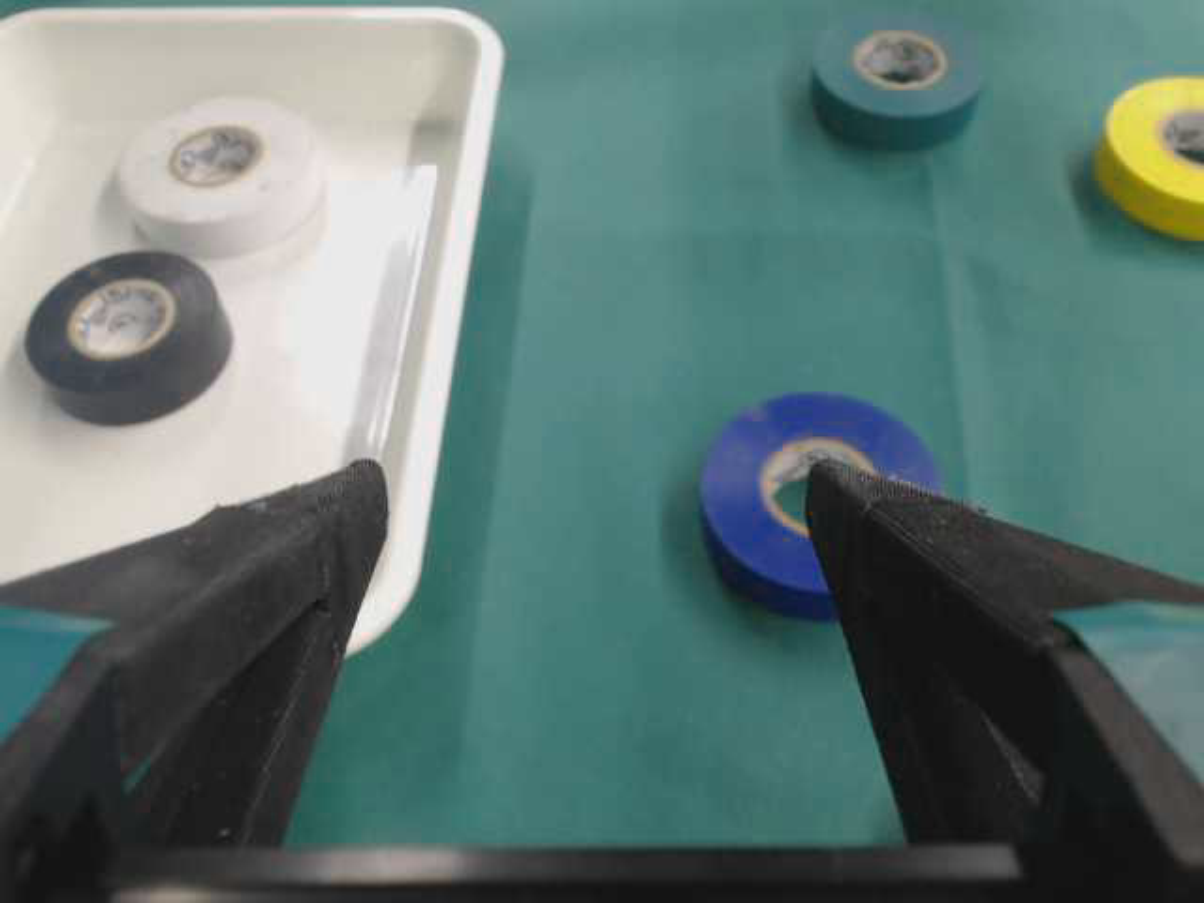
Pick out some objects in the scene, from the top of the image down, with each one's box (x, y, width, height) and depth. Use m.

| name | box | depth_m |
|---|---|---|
| white plastic tray | [0, 8, 502, 641] | 0.449 |
| blue tape roll | [813, 11, 169, 138] | 0.502 |
| yellow tape roll | [1095, 77, 109, 164] | 0.461 |
| white tape roll | [119, 98, 206, 160] | 0.469 |
| black tape roll | [24, 252, 207, 173] | 0.426 |
| blue tape roll | [700, 393, 241, 226] | 0.365 |

